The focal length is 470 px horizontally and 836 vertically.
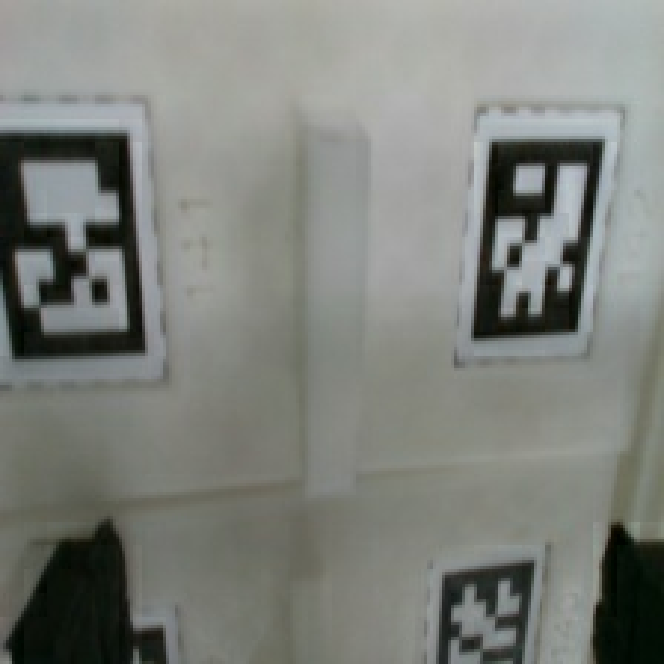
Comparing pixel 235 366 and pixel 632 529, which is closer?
pixel 235 366

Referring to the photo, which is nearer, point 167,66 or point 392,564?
point 167,66

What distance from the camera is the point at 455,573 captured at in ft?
0.310

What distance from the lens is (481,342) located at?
8.3 centimetres

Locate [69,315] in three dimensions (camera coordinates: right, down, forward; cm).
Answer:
(-4.0, -0.1, 7.1)

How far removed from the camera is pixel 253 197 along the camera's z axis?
70 mm

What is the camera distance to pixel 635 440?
9.3cm

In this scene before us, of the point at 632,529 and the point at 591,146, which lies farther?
the point at 632,529

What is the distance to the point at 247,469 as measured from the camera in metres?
0.082

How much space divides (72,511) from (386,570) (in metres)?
0.056

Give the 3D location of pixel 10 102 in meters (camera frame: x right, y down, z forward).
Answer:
(-0.044, -0.017, 0.063)

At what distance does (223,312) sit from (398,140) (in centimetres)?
3.1

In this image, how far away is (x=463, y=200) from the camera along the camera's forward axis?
7.6 cm

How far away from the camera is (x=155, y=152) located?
6.7 cm

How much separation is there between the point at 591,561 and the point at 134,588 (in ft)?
0.299

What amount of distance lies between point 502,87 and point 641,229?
0.031m

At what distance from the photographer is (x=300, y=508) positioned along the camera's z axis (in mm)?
85

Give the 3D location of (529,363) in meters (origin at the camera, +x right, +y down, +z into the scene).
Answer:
(0.035, 0.004, 0.085)

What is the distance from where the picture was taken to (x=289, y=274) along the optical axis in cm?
7.4

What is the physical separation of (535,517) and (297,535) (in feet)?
0.156
